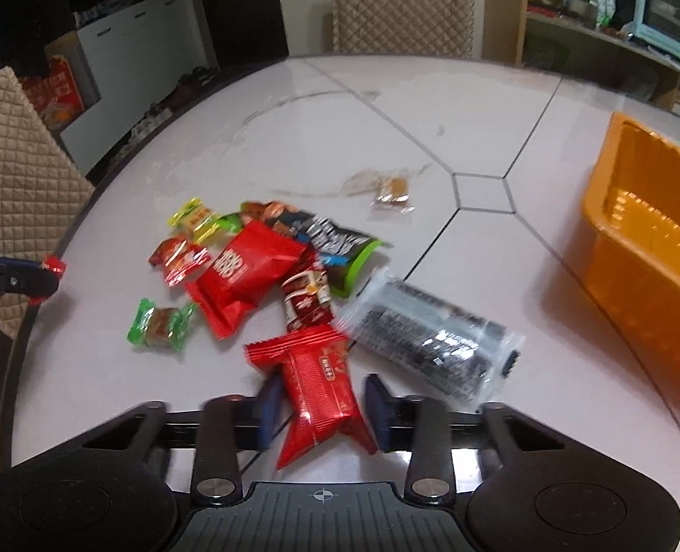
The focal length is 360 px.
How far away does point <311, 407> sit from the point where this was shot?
14.1 cm
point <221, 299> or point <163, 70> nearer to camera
Point <221, 299>
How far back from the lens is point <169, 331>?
18.5 cm
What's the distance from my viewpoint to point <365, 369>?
18.2 cm
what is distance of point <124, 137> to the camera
190.4 cm
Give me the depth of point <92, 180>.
170.1 cm
